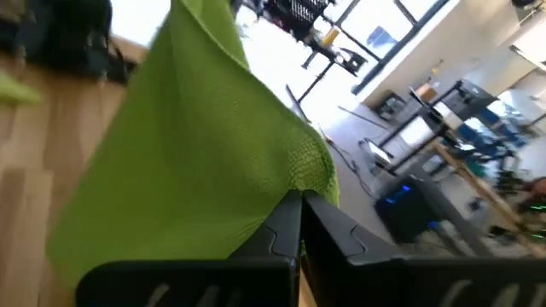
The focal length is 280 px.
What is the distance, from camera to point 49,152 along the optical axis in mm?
353

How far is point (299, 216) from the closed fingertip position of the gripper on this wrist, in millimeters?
29

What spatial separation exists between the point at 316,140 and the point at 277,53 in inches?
162.42

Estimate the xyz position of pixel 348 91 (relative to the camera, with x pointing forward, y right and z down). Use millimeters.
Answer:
(5338, 1376, -1218)

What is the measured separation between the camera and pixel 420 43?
4545 millimetres

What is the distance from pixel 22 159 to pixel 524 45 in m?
5.61

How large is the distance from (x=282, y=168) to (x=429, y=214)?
118.91 inches

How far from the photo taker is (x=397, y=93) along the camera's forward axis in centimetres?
501.0

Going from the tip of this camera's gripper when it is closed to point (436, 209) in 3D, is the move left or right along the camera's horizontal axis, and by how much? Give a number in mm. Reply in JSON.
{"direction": "right", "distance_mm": 1536}

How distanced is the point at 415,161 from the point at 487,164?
77.1cm

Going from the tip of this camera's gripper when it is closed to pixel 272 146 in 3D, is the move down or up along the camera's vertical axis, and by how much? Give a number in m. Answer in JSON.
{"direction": "up", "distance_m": 0.022}

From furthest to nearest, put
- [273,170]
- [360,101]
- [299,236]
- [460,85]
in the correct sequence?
[360,101], [460,85], [273,170], [299,236]

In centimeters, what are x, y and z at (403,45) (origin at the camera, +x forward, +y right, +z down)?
(469.5, 215.2, -186.7)

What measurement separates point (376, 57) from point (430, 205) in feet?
10.16

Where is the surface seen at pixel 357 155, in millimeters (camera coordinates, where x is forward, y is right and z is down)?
(3591, 1047, 13)

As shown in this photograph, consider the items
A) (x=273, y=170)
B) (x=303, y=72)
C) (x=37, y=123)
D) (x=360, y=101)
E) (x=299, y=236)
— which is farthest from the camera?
(x=360, y=101)

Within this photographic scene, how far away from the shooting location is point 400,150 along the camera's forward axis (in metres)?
4.23

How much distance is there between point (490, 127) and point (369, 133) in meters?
1.61

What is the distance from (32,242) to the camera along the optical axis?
11.16 inches

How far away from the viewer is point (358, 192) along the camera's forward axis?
2.94m

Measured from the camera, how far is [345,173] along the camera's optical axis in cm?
304.6

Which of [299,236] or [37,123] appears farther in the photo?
[37,123]

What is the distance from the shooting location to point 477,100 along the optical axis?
317.6 cm

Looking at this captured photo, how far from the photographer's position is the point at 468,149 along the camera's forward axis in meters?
3.25

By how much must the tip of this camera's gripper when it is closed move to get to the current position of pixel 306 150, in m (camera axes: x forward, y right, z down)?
(0.008, 0.002, -0.020)

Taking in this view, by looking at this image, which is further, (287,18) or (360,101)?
(360,101)
